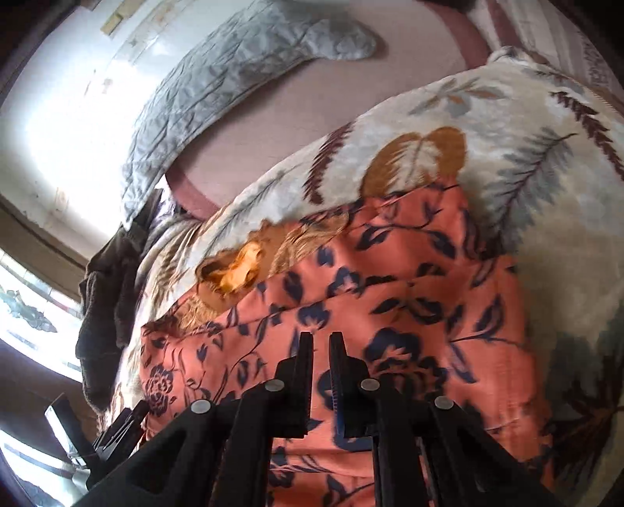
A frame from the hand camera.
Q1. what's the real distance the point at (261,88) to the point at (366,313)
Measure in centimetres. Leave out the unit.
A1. 40.1

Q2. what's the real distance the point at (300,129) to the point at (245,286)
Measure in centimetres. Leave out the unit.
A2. 30.8

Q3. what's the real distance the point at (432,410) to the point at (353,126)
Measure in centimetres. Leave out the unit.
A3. 38.5

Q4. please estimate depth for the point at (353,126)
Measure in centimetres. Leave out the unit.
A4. 32.7

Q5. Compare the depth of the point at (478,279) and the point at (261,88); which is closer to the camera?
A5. point at (478,279)

